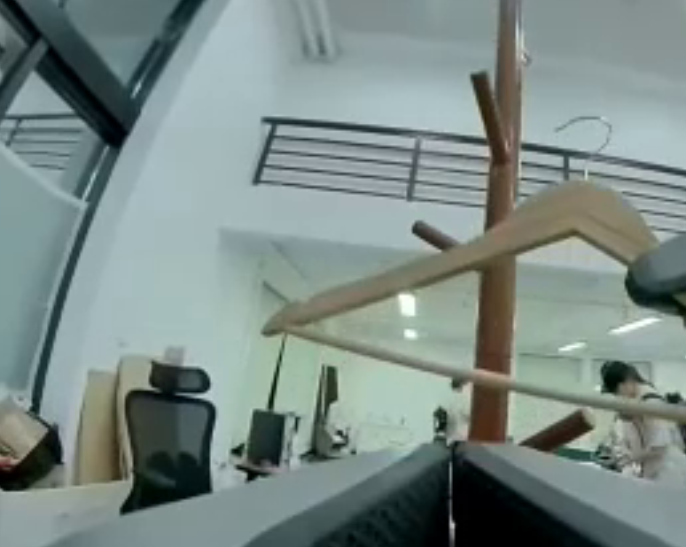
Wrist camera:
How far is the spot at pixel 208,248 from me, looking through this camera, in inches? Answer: 152.8 inches.
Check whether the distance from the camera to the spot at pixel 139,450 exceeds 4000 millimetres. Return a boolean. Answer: False
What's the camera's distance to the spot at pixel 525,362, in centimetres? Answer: 754.9 centimetres.
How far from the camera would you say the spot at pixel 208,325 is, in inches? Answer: 159.2 inches.
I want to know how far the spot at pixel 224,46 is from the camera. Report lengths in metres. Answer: 3.425 metres.
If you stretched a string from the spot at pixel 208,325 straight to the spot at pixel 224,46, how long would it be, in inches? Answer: 103.3 inches.
